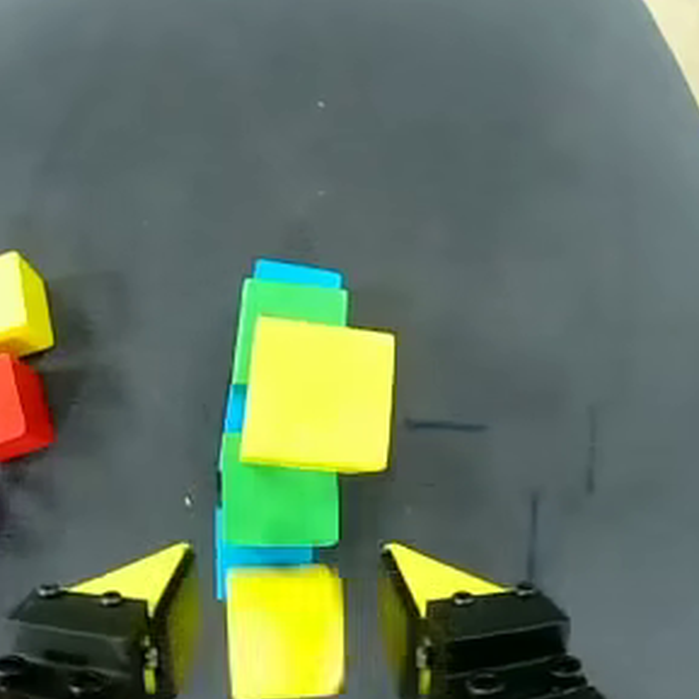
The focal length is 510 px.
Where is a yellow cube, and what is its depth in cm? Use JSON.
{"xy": [320, 383], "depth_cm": 10.5}
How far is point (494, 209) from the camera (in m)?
0.228
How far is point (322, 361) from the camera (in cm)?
10.6
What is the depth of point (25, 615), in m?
0.067
